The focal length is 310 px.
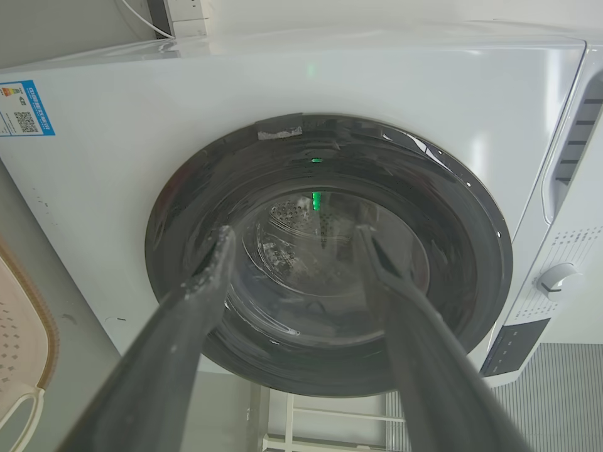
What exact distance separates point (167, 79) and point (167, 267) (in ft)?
0.81

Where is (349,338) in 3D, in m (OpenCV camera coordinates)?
(0.082, 0.192, 0.532)

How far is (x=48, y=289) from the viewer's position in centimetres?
53.9

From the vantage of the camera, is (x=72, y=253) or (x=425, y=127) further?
(x=72, y=253)

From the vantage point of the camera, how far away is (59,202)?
45.6 centimetres

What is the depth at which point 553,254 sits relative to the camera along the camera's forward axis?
410 mm

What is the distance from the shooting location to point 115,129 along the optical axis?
14.57 inches

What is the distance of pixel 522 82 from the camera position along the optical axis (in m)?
0.28

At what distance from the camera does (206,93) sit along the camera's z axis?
32.9cm

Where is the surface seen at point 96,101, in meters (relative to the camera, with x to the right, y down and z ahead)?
(-0.244, -0.149, 0.355)

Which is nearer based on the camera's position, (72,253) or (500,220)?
(500,220)

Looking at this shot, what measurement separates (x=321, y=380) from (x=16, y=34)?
775mm

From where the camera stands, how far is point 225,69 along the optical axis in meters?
0.31

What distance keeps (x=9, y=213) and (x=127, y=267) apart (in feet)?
0.65

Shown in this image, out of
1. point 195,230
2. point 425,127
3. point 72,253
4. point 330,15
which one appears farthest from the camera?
point 330,15

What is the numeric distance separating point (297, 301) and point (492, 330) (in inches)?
12.64

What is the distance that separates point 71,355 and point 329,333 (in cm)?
50.0

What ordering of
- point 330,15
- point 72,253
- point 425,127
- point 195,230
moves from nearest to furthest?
point 425,127 < point 195,230 < point 72,253 < point 330,15

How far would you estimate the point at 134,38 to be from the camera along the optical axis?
0.77m

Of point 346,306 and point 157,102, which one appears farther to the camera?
point 346,306

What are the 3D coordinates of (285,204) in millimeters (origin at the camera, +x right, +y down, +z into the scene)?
(-23, -31, 432)

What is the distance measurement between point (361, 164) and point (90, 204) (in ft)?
1.29

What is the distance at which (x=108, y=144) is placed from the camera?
1.258ft
